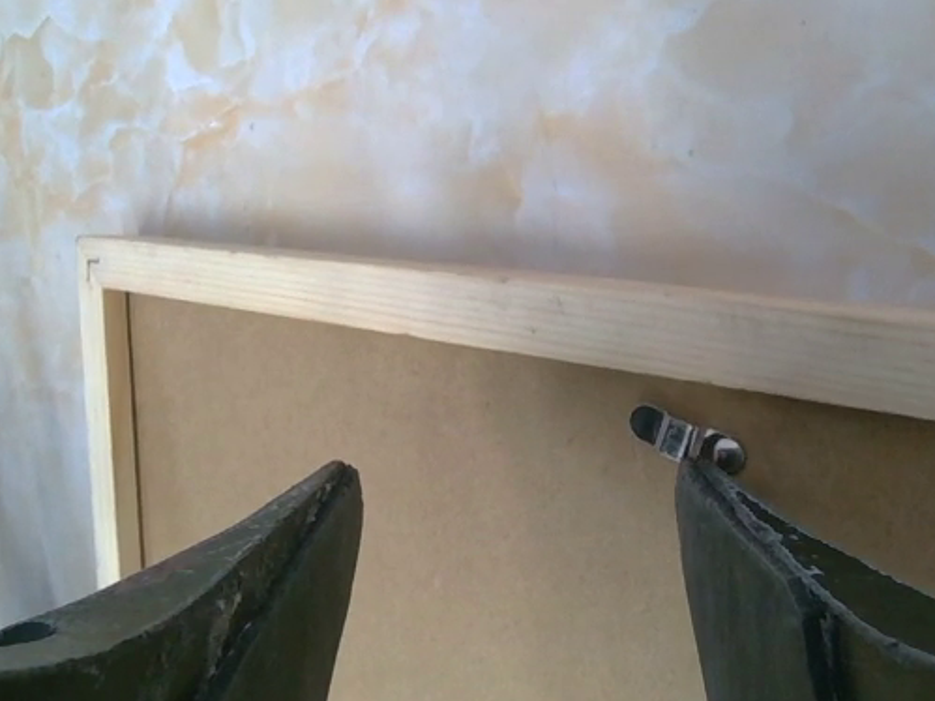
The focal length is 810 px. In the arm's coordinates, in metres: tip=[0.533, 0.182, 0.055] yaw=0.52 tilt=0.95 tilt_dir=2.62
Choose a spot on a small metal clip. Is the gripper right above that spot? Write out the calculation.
Small metal clip: pixel (686, 443)
Going straight down, the gripper lands at: (597, 452)
Error right in the image ≈ 0.023 m
Error up in the image ≈ 0.005 m
Image right, in the arm's axes = (cos(yaw), sin(yaw)) = (cos(0.52), sin(0.52)) = (0.868, 0.497)
Image up, in the arm's axes = (-sin(yaw), cos(yaw)) = (-0.497, 0.868)
Move = error right × image right + error up × image up = 0.023 × (0.868, 0.497) + 0.005 × (-0.497, 0.868) = (0.017, 0.016) m
Target = tip + move = (0.533, 0.182) + (0.017, 0.016) = (0.550, 0.198) m
Length of the move = √(0.017² + 0.016²) = 0.023 m
Lined up (within 0.02 m)? 0.023 ≥ 0.02, so no
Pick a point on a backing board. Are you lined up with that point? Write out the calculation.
Backing board: pixel (514, 696)
Going straight down, the gripper lands at: (597, 452)
Error right in the image ≈ -0.025 m
Error up in the image ≈ -0.064 m
Image right, in the arm's axes = (cos(yaw), sin(yaw)) = (cos(0.52), sin(0.52)) = (0.868, 0.497)
Image up, in the arm's axes = (-sin(yaw), cos(yaw)) = (-0.497, 0.868)
Move = error right × image right + error up × image up = -0.025 × (0.868, 0.497) + (-0.064) × (-0.497, 0.868) = (0.010, -0.068) m
Target = tip + move = (0.533, 0.182) + (0.010, -0.068) = (0.543, 0.114) m
Length of the move = √(0.010² + (-0.068)²) = 0.069 m
Lined up (within 0.02 m)? 0.069 ≥ 0.02, so no
